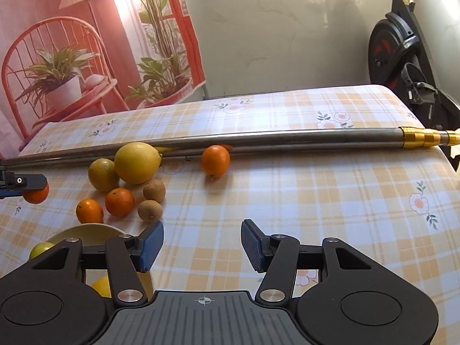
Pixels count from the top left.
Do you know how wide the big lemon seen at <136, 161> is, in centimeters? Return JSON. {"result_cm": 5.8}
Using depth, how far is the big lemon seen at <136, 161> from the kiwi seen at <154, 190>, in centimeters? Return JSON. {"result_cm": 4.8}
